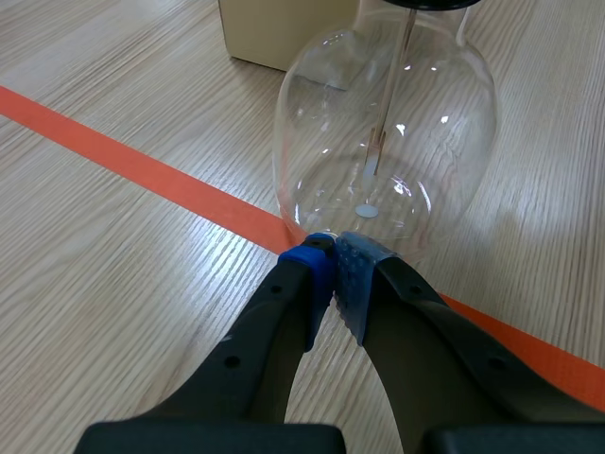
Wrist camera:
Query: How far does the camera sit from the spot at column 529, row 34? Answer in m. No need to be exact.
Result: 0.30 meters
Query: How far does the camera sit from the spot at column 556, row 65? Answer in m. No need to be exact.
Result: 0.27 meters
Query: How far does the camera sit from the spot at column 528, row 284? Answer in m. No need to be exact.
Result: 0.18 meters
